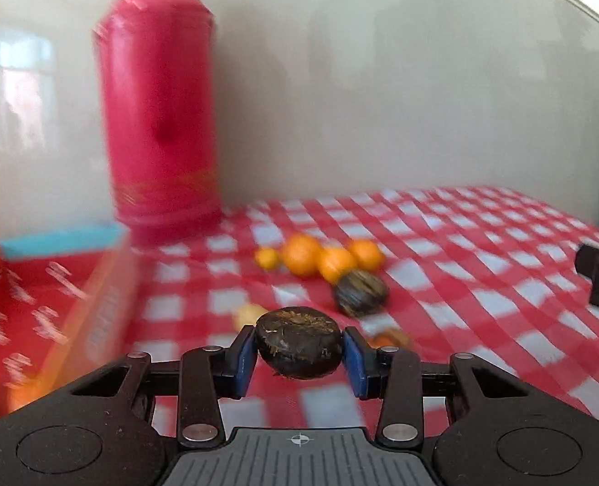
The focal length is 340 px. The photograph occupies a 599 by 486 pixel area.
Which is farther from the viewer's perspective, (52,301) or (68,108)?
(68,108)

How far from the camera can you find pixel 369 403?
6.87 inches

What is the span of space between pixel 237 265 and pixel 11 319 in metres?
0.239

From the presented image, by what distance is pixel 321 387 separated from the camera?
0.187 m

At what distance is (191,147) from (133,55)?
5.02 inches

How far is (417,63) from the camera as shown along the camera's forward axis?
1.672 ft

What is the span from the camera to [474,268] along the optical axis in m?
0.309

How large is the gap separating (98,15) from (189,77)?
257mm

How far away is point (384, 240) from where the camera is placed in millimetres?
381

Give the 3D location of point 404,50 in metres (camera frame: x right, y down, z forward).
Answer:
(0.179, -0.330, 0.496)

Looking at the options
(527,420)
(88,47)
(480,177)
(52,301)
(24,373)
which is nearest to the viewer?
(527,420)

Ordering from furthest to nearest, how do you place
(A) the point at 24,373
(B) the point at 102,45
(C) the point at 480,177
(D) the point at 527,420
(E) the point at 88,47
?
(C) the point at 480,177 > (E) the point at 88,47 > (B) the point at 102,45 > (A) the point at 24,373 > (D) the point at 527,420

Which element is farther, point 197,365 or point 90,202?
point 90,202

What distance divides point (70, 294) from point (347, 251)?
0.268 metres

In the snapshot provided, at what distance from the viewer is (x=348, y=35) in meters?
0.471

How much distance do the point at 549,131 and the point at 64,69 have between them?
0.987 m

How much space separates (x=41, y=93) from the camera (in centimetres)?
38.8

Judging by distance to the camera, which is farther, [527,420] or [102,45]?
[102,45]

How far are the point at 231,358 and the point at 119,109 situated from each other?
333 millimetres

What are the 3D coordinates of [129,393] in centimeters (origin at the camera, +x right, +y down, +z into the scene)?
(-4.2, 3.7, 7.1)

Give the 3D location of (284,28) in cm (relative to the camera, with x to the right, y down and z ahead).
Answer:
(-2.3, -33.0, 44.9)

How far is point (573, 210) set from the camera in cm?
72.9

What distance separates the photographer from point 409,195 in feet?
1.776
